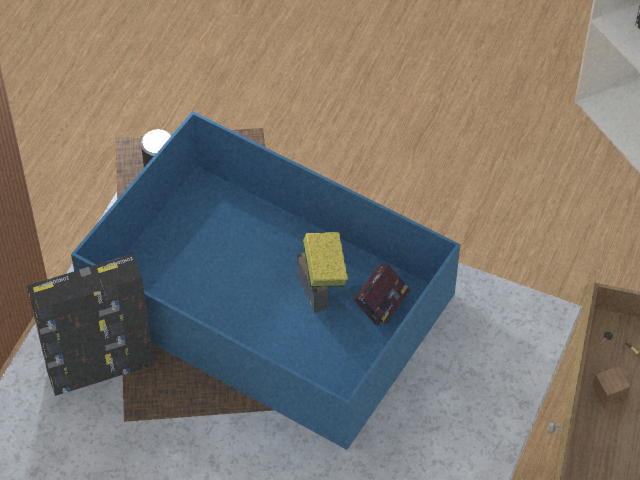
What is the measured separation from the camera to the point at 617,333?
3.87m

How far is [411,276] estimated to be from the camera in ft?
11.54

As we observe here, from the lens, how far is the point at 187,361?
340.3 cm

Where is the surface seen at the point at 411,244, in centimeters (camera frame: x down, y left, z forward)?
(0.9, -17.4, 344.0)

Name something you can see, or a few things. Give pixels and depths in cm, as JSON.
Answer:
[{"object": "box", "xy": [382, 294], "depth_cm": 342.9}]

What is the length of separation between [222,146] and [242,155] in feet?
0.15

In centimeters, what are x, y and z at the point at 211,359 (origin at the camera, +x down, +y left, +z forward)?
(22.0, 20.0, 333.9)

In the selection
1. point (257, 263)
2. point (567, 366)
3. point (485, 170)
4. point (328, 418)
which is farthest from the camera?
point (485, 170)

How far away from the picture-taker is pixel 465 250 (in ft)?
14.59

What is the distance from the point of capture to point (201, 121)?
3.54 m

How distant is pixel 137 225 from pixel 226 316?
0.852 feet

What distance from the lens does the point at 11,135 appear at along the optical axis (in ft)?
12.66

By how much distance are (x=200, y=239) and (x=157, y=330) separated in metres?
0.26

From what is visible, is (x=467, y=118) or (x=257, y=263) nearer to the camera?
(x=257, y=263)

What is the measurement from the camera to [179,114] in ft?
15.39

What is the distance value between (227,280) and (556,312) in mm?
637

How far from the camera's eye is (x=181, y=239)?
11.698ft

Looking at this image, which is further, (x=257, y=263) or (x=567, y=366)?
(x=567, y=366)
